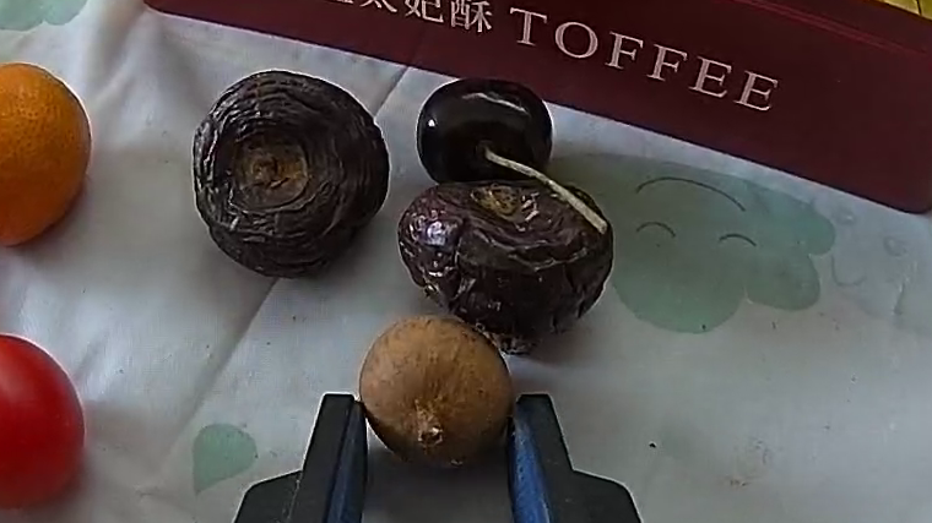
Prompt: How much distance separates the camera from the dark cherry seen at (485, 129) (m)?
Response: 0.147 metres.

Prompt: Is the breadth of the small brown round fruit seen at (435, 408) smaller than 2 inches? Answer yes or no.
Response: Yes.

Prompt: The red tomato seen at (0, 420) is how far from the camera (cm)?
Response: 10.6 centimetres.

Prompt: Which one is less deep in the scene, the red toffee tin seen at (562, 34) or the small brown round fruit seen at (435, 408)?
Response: The small brown round fruit.

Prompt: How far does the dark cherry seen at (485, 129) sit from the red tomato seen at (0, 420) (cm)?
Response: 10.4 centimetres.

